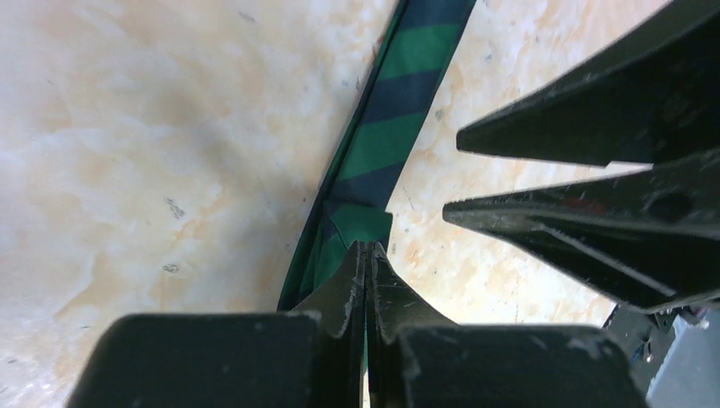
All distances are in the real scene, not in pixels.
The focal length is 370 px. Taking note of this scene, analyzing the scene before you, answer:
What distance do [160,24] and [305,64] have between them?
0.063m

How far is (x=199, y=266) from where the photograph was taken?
0.162m

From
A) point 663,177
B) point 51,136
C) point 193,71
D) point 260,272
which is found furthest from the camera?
point 260,272

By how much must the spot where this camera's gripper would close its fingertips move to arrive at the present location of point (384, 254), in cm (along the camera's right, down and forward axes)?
(0.6, -0.1, -1.8)

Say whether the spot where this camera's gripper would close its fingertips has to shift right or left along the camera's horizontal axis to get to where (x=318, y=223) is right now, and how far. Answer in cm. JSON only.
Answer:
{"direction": "left", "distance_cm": 2.4}

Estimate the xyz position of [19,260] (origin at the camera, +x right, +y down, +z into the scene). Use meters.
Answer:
(-0.126, 0.020, 0.132)

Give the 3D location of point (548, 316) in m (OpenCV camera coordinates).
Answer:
(0.148, 0.091, 0.295)

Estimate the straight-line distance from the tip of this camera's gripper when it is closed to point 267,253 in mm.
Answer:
55

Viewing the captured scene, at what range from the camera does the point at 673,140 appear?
0.131m

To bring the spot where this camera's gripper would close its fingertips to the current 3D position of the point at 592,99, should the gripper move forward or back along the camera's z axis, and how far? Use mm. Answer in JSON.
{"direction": "back", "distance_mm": 26}

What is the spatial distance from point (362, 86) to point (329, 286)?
13.0cm

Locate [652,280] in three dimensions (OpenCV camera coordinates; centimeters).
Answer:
(8.9, 2.4, 11.2)

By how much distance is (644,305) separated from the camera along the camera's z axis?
124mm

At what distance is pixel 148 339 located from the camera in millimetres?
32

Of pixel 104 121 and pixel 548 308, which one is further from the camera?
pixel 548 308

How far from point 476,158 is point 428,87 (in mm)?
63

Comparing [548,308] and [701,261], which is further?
[548,308]

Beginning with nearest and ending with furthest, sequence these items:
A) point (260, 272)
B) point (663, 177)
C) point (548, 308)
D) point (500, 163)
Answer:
point (663, 177) < point (260, 272) < point (500, 163) < point (548, 308)

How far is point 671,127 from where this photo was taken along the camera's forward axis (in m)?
0.126

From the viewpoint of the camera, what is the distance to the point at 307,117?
18.2cm

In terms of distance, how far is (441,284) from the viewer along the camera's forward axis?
0.234m

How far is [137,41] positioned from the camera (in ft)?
0.475

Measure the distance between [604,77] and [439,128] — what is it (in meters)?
0.115

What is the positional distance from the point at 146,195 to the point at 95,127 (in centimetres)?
3.1

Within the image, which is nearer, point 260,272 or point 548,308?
point 260,272

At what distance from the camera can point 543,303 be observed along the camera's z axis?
29.0 cm

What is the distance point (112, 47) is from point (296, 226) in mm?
105
